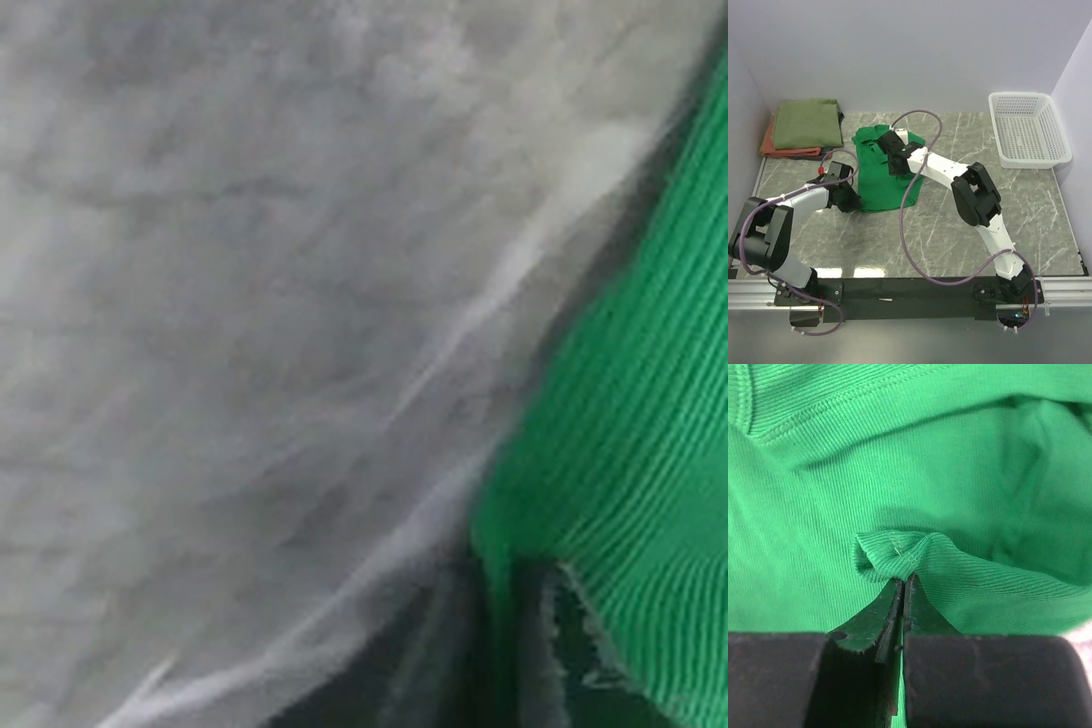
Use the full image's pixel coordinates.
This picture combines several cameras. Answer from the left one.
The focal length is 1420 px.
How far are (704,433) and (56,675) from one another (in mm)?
69

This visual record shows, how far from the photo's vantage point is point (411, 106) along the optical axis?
0.12 meters

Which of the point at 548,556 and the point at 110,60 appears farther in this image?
the point at 548,556

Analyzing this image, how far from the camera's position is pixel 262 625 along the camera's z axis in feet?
0.48

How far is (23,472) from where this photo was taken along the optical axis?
0.431ft

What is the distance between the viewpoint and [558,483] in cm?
14.5

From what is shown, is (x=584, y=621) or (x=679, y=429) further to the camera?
(x=679, y=429)

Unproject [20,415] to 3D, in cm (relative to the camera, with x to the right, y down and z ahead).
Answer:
(-3.0, 0.5, 12.8)

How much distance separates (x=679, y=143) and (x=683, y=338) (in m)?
0.02

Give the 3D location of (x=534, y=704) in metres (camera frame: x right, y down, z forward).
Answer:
(0.013, 0.025, 0.102)

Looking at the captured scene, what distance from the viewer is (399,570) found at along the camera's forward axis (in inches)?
5.82

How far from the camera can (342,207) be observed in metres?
0.13

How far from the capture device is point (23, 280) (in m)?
0.12

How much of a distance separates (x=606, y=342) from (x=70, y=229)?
5.1 cm

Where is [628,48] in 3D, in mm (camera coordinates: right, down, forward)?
(24, -28, 125)

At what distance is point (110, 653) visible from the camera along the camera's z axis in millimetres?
144

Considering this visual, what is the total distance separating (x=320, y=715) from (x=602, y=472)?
5.4 cm

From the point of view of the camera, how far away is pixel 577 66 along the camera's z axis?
0.12 meters

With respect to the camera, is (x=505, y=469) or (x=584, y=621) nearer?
(x=584, y=621)

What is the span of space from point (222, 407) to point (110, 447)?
0.035 feet
